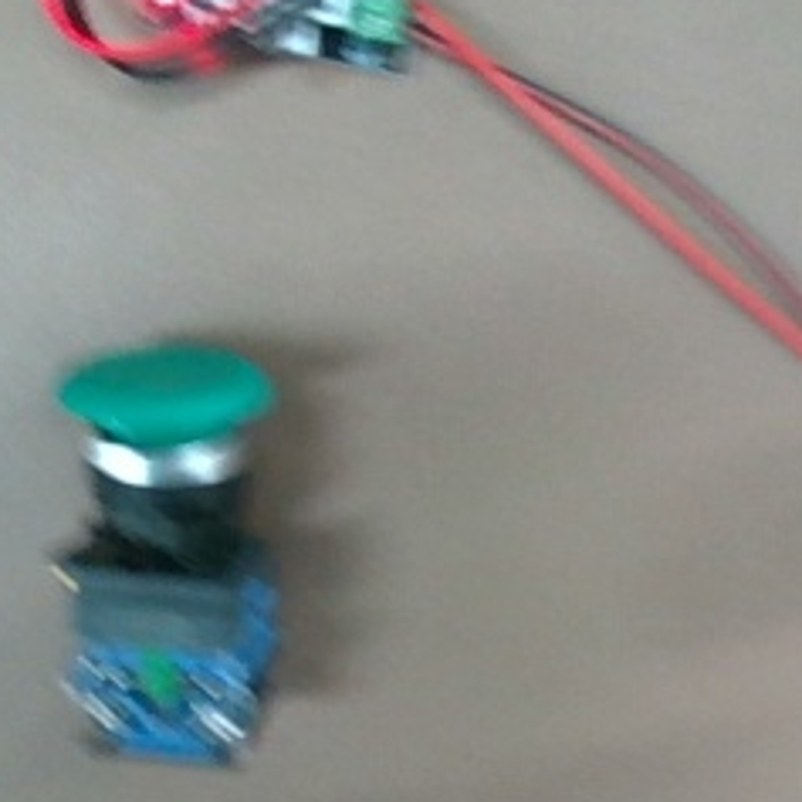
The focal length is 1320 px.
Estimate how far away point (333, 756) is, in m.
0.291
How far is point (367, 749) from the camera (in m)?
0.290
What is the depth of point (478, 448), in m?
0.265
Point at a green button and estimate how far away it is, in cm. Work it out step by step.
Position in the image: (164, 397)
Edge pixels: (71, 413), (264, 378)
Apparent size = sqrt((264 - 71)**2 + (413 - 378)**2) = 196 px
Physical size ~ 3.6 cm
Depth = focal length * physical size / apparent size = 1320 * 3.6 / 196 = 24.2 cm
